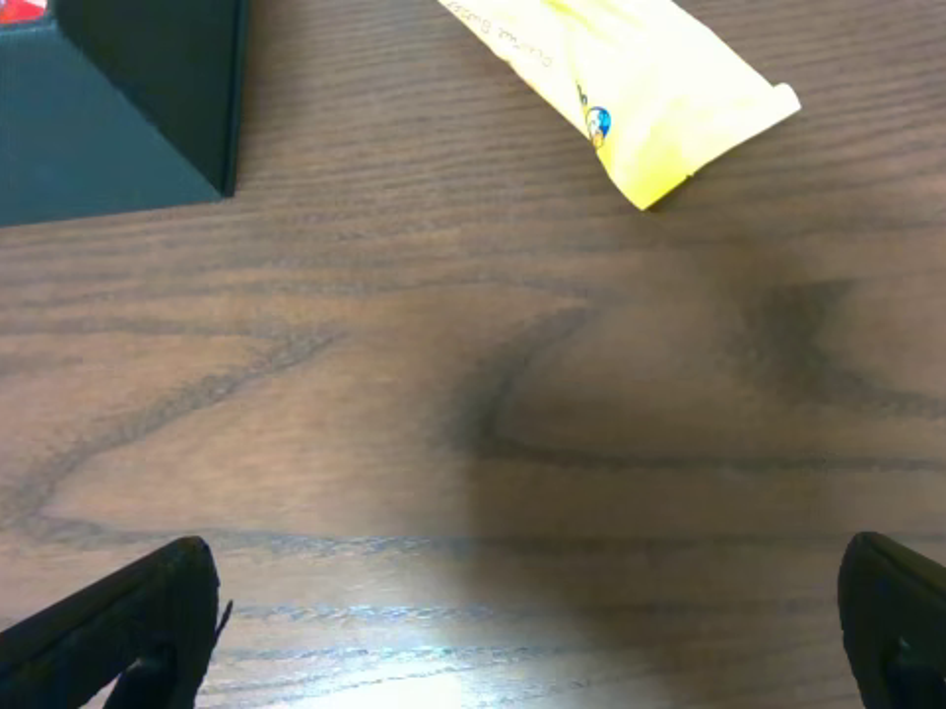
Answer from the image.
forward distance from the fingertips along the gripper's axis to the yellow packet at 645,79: 13.3 centimetres.
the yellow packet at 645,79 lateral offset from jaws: 3.7 centimetres to the right.
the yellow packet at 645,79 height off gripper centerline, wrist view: 6.6 centimetres up.
